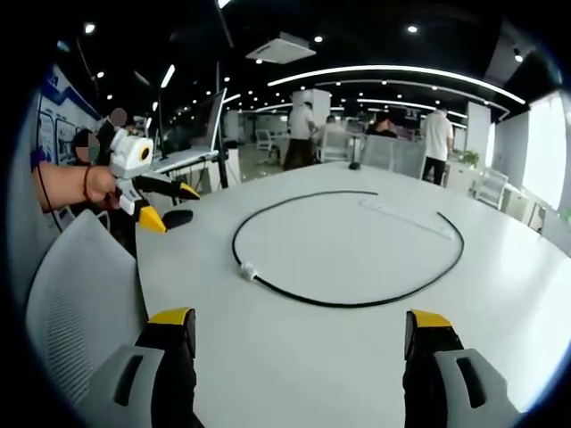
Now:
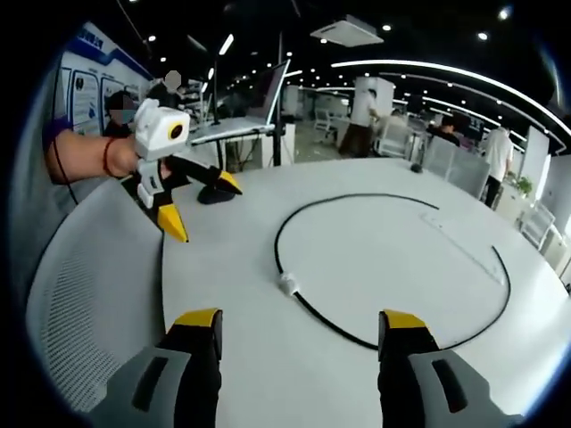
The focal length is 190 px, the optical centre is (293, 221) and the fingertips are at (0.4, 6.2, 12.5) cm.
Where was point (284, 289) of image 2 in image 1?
[245, 276]
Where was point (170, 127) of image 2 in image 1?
[141, 150]
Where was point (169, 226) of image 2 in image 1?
[151, 220]
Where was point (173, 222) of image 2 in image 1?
[153, 217]
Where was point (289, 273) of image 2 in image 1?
[246, 262]
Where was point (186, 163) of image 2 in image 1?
[152, 181]
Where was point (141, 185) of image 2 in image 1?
[123, 196]
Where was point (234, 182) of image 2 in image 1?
[193, 190]
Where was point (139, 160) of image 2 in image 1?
[117, 180]
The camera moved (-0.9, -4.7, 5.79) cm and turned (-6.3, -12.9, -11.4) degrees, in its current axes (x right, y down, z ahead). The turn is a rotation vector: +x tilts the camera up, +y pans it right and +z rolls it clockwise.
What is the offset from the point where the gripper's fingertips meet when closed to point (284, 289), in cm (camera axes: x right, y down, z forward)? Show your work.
In image 1: (245, 276)
Lens distortion: small
Without the rotation = (245, 276) rotated by (6.3, 12.9, 11.4) degrees = (282, 247)
Shift in y = 247 - 289 = -42 px
Pixels from centre = 247 - 221 = 26 px
Depth = (focal length × move down - pixels from centre × move ahead) / shift = (190 × (-4.7) - 26 × 5.79) / (-42) = (-893 - 150.54) / (-42) = -1043.54 / (-42) = 24.8 cm
Right of the camera ≈ -1.2 cm
Down from the camera ≈ 9.3 cm
Offset = (right, down, depth) - fingertips = (-1.2, 9.3, 24.8) - (0.4, 6.2, 12.5) = (-1.6, 3.1, 12.3) cm
Would the fingertips close on that exact spot? no
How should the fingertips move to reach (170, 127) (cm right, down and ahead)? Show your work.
In image 1: (141, 150)
Lens distortion: too large to triangulate
Depth by eye ≈ 15.5 cm
Right of the camera ≈ -13.3 cm
Down from the camera ≈ -10.1 cm
Offset = (right, down, depth) - fingertips = (-13.3, -10.1, 15.5) - (0.4, 6.2, 12.5) = (-13.7, -16.3, 3.0) cm
Would the fingertips close on that exact spot? no
